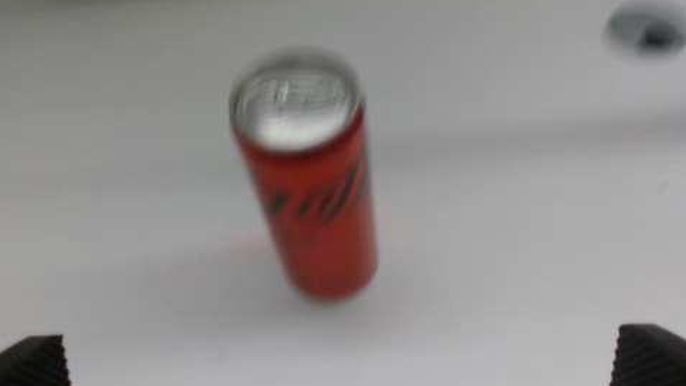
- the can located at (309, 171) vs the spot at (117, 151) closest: the can located at (309, 171)
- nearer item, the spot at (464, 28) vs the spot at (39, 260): the spot at (39, 260)
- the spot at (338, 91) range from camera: 257 mm
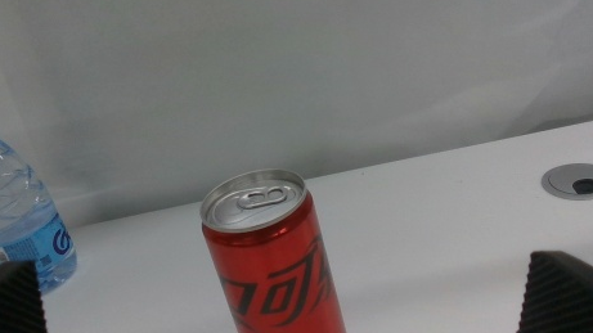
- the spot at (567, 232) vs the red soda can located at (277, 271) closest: the red soda can located at (277, 271)
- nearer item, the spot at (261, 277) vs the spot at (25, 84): the spot at (261, 277)
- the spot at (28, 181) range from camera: 504 mm
